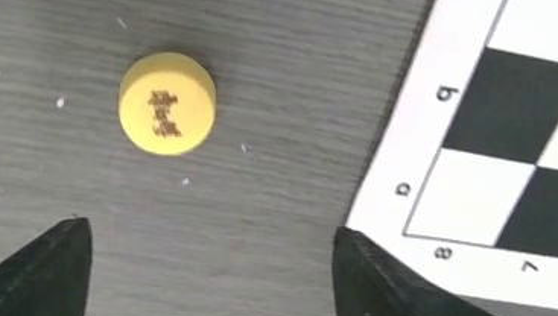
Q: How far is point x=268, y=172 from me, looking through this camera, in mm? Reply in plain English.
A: The z-distance from the camera to point x=268, y=172 is 227 mm.
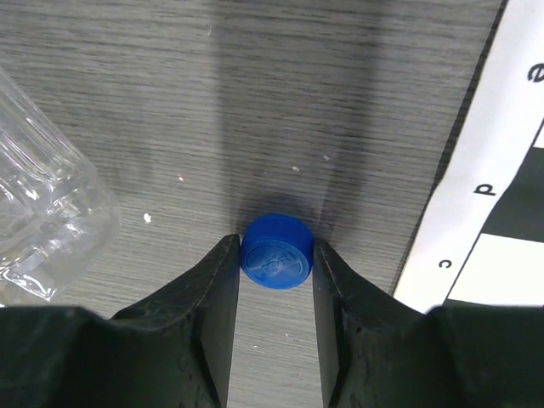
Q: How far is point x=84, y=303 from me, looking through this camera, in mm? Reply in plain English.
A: The z-distance from the camera to point x=84, y=303 is 211 mm.
